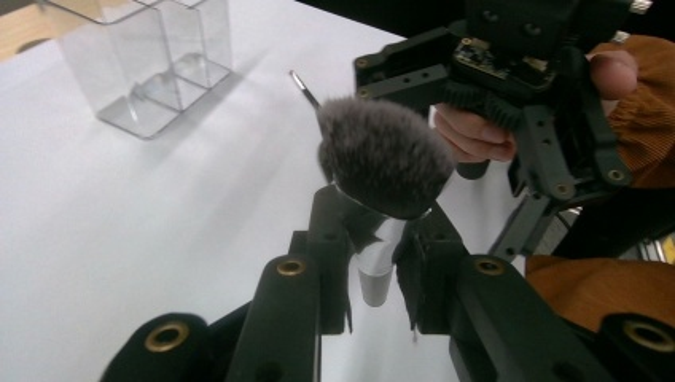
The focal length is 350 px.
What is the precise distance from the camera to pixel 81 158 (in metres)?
0.266

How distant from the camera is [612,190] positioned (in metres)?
0.141

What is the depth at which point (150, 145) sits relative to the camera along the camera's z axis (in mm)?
285

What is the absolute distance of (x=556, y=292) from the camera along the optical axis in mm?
312

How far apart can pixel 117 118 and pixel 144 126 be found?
26 millimetres

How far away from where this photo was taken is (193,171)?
0.277 meters

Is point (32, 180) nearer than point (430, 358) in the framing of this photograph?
No

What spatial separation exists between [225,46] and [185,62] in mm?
56

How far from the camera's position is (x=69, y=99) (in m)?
0.300

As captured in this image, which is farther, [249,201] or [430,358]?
[249,201]

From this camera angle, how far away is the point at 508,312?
0.181 ft

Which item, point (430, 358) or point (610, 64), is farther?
point (430, 358)

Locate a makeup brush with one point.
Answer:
(384, 156)

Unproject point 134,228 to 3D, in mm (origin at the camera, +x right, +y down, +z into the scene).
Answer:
(-141, 26, 239)

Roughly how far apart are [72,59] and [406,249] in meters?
0.286

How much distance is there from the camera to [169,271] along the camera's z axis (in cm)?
22.5

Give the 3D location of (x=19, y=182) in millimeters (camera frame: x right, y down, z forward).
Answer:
(-227, -7, 244)

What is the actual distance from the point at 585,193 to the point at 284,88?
11.41 inches
